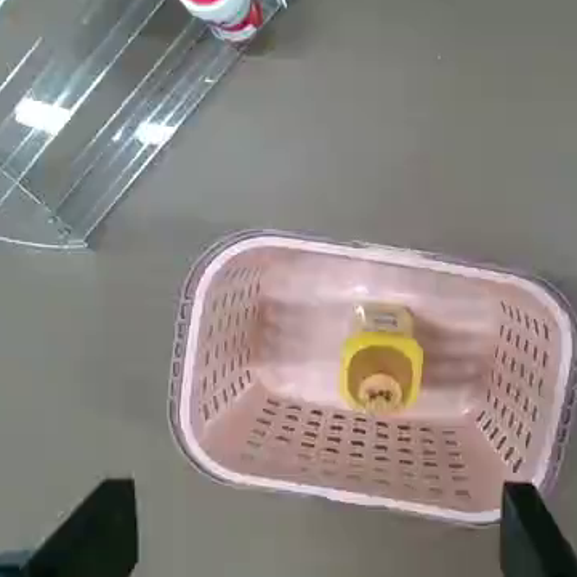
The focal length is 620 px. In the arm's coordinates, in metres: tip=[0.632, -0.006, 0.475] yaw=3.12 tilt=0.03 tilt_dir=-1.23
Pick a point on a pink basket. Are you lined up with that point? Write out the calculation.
Pink basket: pixel (262, 420)
Going straight down, the gripper lands at: (360, 294)
Error right in the image ~ -0.091 m
Error up in the image ~ -0.110 m
Image right, in the arm's axes = (cos(yaw), sin(yaw)) = (cos(3.12), sin(3.12)) = (-1.000, 0.022)
Image up, in the arm's axes = (-sin(yaw), cos(yaw)) = (-0.022, -1.000)
Move = error right * image right + error up * image up = -0.091 * (-1.000, 0.022) + (-0.110) * (-0.022, -1.000) = (0.093, 0.108) m
Goal = tip + move = (0.632, -0.006) + (0.093, 0.108) = (0.725, 0.102) m
Distance to move = sqrt(0.093**2 + 0.108**2) = 0.143 m
Lined up (within 0.02 m)? 0.143 >= 0.02, so no
